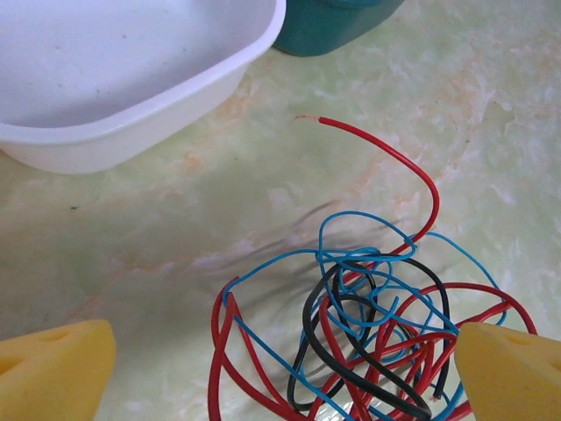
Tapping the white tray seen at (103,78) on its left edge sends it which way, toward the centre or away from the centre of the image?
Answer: toward the centre
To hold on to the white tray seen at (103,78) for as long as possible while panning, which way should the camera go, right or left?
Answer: left
